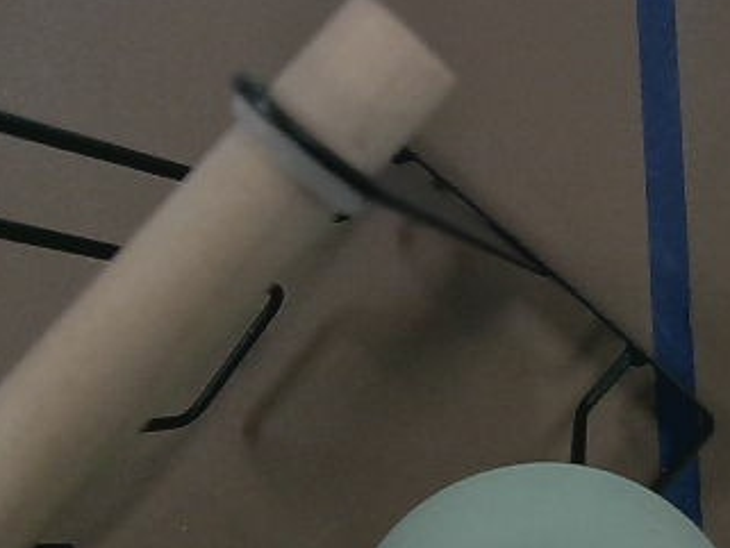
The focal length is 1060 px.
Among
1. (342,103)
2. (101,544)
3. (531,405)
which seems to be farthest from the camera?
(101,544)

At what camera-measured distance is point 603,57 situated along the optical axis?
275 millimetres

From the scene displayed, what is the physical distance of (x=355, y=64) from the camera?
0.10 m

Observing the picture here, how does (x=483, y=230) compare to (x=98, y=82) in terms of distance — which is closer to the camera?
(x=483, y=230)

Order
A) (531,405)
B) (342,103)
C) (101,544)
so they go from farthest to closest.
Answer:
(101,544) > (531,405) > (342,103)

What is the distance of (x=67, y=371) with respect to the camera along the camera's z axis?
0.11 m

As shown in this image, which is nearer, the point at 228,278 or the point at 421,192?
the point at 228,278

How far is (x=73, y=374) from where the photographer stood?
106mm

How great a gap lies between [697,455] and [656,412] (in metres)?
0.01

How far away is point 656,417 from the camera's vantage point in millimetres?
266

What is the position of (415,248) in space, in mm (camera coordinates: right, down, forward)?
(14, -7, 284)

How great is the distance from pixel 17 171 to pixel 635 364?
183mm

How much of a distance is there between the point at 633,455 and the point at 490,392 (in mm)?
40

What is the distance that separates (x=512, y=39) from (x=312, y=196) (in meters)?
0.19

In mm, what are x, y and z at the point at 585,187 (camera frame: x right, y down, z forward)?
(58, -23, 274)

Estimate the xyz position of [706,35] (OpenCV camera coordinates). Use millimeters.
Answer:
(89, -62, 269)

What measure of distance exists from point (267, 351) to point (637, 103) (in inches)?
4.71

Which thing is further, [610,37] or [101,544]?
[101,544]

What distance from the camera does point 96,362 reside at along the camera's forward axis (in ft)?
0.35

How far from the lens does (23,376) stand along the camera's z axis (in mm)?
108

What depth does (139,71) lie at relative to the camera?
30.7cm

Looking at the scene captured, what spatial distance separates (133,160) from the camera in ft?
1.00
